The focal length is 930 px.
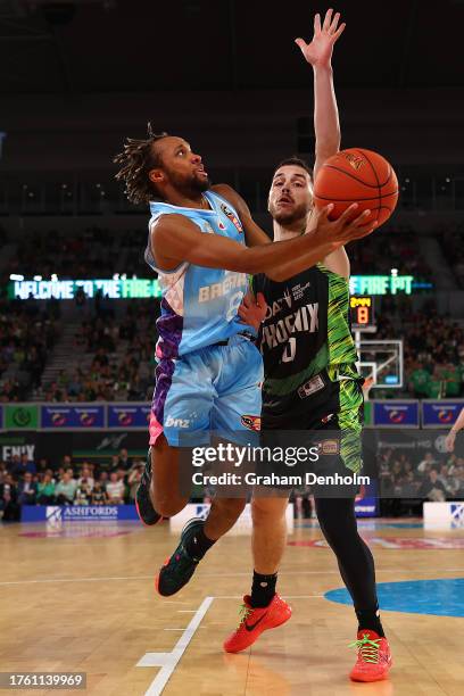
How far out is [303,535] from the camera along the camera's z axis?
1581 centimetres

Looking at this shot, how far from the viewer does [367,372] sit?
2020cm

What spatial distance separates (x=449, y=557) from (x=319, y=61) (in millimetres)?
7854

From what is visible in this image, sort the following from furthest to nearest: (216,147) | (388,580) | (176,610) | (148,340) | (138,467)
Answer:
(216,147), (148,340), (138,467), (388,580), (176,610)

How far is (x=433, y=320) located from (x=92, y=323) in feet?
37.1

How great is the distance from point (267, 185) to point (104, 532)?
2141cm

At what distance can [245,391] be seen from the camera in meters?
5.03

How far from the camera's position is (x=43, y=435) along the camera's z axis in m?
24.9

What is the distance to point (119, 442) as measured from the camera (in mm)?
25031

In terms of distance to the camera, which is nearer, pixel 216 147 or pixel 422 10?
pixel 422 10

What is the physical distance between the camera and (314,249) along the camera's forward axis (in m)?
3.94

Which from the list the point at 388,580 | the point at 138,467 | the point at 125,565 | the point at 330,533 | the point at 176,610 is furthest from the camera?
the point at 138,467

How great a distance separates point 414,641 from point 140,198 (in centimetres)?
298

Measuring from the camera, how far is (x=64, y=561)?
460 inches

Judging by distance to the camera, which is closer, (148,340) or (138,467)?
(138,467)

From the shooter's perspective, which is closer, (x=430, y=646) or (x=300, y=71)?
(x=430, y=646)

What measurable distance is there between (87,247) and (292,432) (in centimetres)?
3191

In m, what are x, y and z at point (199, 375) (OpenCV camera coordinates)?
(-0.17, 0.15, 4.94)

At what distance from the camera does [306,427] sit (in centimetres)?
489

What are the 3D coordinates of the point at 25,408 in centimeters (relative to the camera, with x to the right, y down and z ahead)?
(-521, 154, 2350)

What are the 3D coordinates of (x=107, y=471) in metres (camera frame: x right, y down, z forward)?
(-3.19, 3.16, 23.84)

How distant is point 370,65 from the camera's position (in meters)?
32.6

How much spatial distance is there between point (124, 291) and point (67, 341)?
2.97 metres
